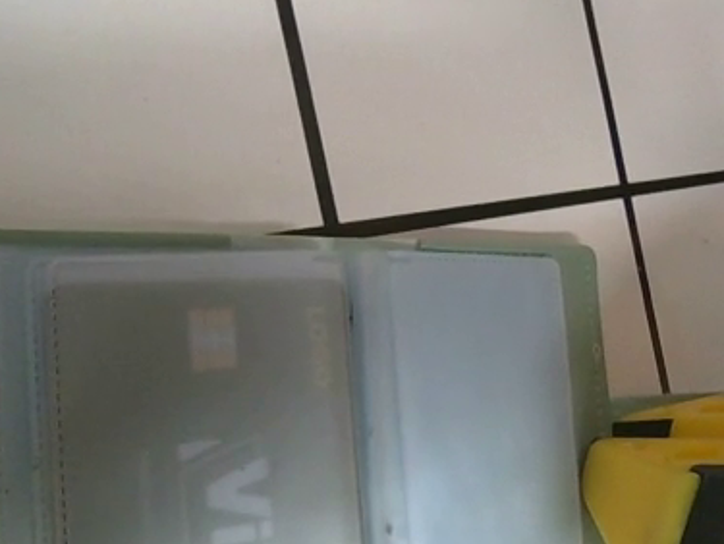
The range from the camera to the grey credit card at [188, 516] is 132 mm.
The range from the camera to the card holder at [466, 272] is 171 mm.
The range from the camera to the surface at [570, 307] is 191 mm.
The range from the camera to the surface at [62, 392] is 124 mm.
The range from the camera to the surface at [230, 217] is 153 mm.
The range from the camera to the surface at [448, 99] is 188 mm.
